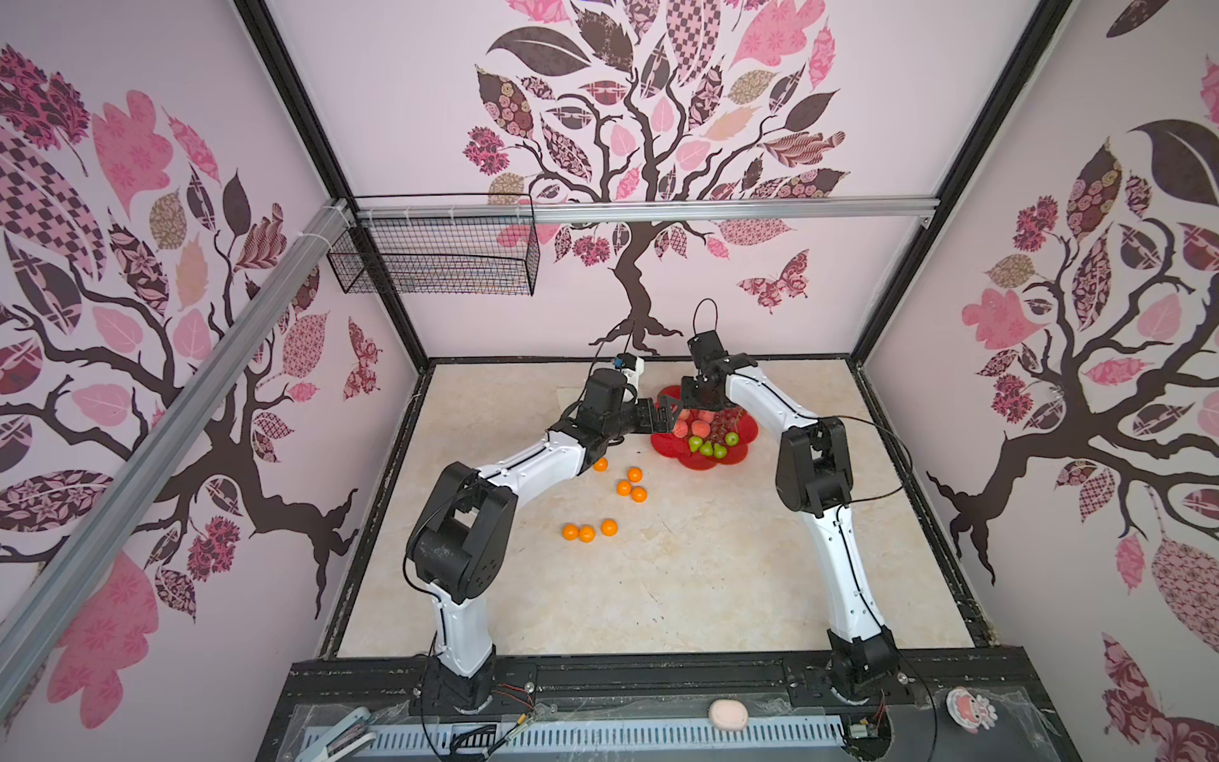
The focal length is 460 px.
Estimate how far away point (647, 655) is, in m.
0.784
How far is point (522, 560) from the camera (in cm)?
89.7
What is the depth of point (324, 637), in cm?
85.2
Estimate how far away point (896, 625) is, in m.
0.821
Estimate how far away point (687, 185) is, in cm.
92.4
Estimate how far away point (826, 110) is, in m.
0.818
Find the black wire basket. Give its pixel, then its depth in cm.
(369, 256), 98.3 cm
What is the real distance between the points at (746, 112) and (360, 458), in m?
1.011
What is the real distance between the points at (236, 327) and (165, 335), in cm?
9.4
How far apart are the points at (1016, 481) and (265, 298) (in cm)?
126.7
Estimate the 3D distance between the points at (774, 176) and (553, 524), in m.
0.825
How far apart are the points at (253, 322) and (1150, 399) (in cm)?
122.1
